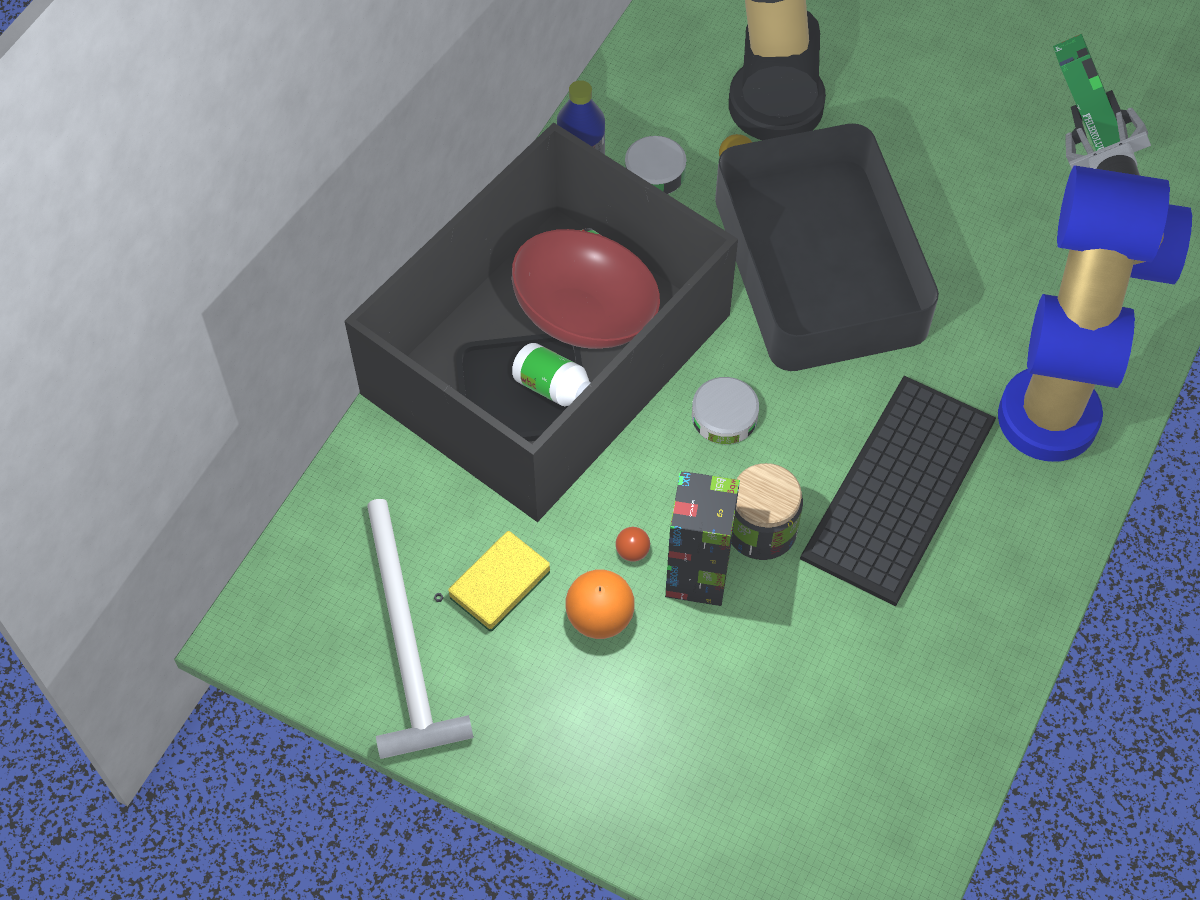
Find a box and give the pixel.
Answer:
[701, 537]

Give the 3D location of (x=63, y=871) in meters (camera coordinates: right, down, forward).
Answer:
(-0.887, 0.697, 3.004)

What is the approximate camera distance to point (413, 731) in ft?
6.893

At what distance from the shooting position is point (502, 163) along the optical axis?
3419 mm

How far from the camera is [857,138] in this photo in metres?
2.502

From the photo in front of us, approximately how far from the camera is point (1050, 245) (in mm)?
2479

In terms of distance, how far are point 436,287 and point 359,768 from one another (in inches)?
42.59

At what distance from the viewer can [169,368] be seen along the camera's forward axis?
255.1cm

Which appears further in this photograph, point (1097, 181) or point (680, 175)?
point (680, 175)

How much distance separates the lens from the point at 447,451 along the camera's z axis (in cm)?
229.8

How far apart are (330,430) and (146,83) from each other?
3.533 feet

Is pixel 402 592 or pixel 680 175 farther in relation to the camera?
pixel 680 175

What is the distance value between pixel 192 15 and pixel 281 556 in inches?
26.49

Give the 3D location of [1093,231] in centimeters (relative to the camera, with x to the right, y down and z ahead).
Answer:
(56.2, -24.9, 206.7)

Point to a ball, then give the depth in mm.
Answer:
[632,544], 2205 mm

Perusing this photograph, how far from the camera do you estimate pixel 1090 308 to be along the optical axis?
6.958ft

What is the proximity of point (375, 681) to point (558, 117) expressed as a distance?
78.6cm

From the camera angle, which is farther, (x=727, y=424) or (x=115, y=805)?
(x=115, y=805)

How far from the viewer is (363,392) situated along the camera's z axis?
7.702ft
